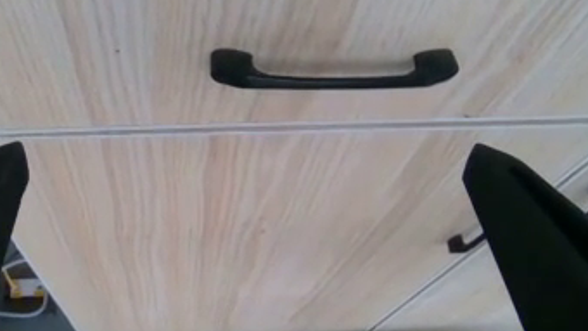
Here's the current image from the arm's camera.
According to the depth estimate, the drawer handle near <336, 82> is 29.0 centimeters from the camera.
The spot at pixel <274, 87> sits 28.4 centimeters from the camera.
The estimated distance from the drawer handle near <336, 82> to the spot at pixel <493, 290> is 54.0 centimeters.
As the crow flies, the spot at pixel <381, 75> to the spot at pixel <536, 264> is 21.6 centimeters.
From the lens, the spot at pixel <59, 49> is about 25.6 centimeters away.
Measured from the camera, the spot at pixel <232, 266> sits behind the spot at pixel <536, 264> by 43.6 centimeters.
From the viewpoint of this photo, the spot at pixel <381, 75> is 31.4 centimeters away.
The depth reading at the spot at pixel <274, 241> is 50.7 centimeters.
